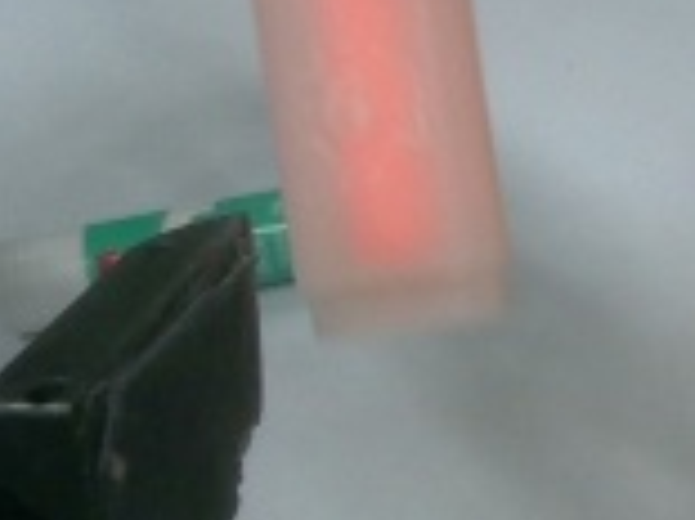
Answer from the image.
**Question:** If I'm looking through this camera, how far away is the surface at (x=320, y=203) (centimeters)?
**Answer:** 12 centimeters

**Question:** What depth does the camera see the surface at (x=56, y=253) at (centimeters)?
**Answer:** 26 centimeters

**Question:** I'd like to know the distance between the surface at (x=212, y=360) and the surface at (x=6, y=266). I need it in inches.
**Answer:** 8 inches

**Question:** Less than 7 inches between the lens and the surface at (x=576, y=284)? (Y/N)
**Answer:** N

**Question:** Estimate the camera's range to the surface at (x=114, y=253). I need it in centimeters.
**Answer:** 26 centimeters

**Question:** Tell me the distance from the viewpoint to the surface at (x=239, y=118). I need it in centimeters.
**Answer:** 34 centimeters

